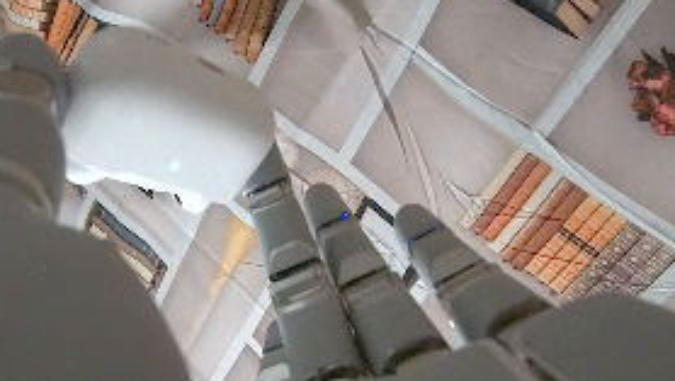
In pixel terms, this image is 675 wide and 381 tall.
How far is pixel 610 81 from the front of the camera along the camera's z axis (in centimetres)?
59.3

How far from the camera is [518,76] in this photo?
61.5cm

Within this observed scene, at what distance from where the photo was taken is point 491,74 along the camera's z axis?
0.623 metres

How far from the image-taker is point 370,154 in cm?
69.2

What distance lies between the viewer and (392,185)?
27.15 inches

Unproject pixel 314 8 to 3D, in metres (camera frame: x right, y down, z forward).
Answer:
(-0.035, -0.200, 0.677)

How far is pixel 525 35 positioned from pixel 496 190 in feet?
0.492

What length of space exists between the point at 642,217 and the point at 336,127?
33.5cm

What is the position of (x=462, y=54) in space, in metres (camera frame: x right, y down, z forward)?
(0.127, -0.131, 0.628)

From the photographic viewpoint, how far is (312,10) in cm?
67.8

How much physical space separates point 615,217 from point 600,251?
1.40 inches

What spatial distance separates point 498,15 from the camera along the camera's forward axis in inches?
23.94

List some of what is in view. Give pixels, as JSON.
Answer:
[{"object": "case", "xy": [171, 122]}]

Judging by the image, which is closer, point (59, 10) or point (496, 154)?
point (496, 154)

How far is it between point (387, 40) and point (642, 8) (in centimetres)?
24.0

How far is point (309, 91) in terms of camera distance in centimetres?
69.4

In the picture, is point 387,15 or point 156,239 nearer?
point 387,15
